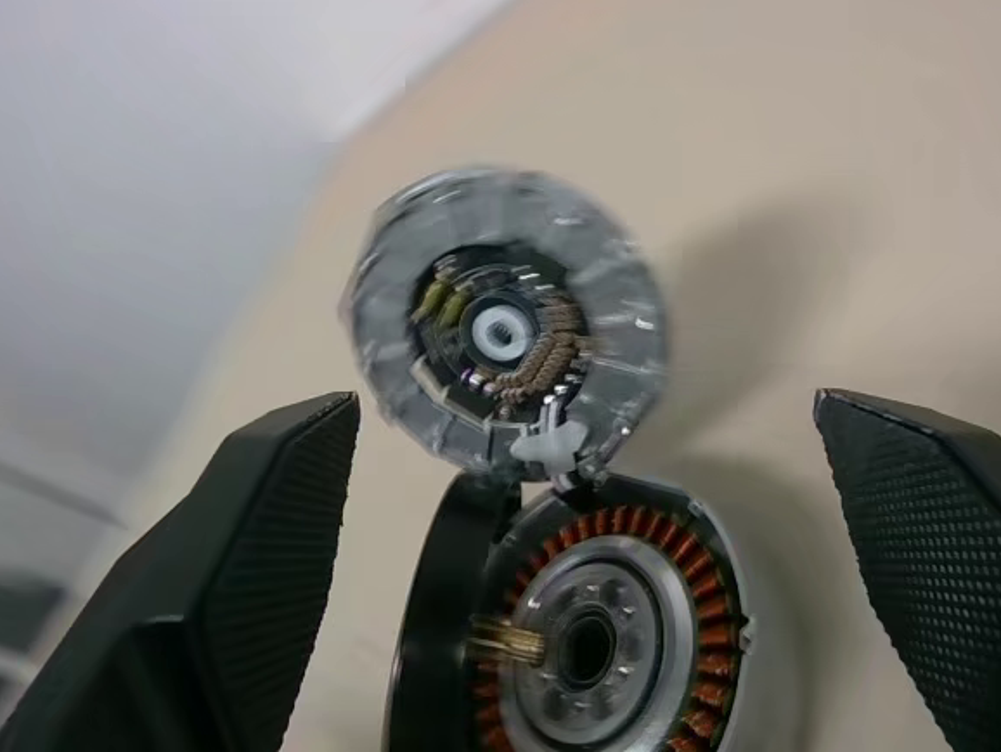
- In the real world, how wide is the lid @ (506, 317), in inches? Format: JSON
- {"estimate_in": 3.3}
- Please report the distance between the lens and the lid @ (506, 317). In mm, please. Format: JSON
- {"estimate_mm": 179}
